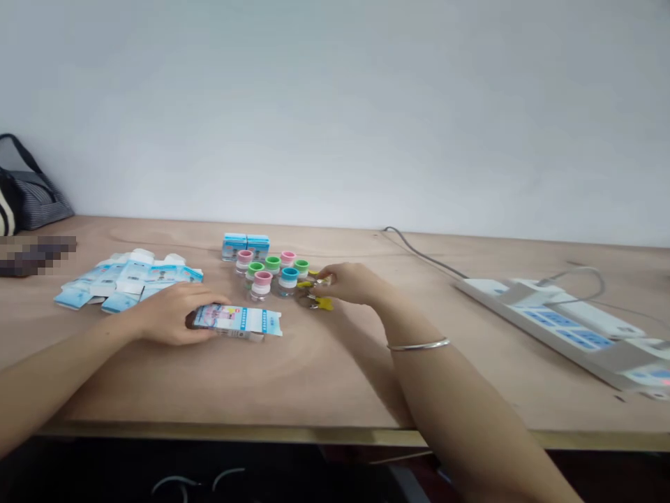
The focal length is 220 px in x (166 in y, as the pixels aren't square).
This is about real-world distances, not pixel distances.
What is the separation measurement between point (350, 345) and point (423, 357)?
87mm

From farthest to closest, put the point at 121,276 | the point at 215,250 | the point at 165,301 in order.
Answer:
the point at 215,250, the point at 121,276, the point at 165,301

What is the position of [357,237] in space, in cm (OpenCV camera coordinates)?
(5.9, -5.4, 76.0)

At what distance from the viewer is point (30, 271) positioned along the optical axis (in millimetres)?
214

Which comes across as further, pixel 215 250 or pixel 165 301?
pixel 215 250

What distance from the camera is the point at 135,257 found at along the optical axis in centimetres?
29.5

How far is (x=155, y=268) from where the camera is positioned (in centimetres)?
30.8

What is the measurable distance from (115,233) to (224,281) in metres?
0.353

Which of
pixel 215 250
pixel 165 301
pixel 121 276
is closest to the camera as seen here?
pixel 165 301

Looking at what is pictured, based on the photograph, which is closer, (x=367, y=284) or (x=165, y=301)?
(x=165, y=301)

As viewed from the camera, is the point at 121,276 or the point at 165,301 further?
the point at 121,276

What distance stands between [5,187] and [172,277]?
484 mm

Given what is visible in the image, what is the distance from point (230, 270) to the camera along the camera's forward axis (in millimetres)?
420

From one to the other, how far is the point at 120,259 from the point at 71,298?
0.115m

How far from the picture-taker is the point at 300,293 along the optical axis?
408 mm

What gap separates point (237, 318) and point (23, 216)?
2.031 ft

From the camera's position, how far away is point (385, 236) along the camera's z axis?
2.690 feet

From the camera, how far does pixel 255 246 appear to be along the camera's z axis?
434mm

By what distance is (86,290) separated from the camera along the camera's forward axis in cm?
21.8

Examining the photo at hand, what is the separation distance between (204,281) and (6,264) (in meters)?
0.357

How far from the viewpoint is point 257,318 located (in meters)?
0.282

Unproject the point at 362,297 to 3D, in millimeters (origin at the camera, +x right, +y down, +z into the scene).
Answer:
(30, 76, 324)

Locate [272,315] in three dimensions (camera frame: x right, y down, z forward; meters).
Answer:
(-0.078, 0.113, 0.298)
